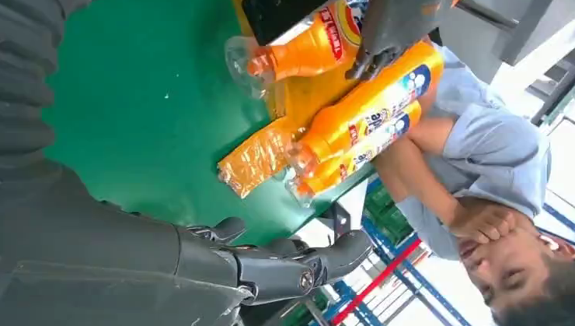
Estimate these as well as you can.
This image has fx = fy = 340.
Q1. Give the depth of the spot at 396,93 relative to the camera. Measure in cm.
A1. The camera is 49.5 centimeters from the spot at 396,93.

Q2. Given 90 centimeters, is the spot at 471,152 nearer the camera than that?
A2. yes

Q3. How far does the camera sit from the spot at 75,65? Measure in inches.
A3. Around 10.5 inches.

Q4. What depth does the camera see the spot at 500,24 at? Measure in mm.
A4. 959 millimeters from the camera.

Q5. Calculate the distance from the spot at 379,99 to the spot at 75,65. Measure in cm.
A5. About 37.7 centimeters, straight-line.

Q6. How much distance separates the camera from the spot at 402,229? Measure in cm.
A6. Approximately 251.8 centimeters.

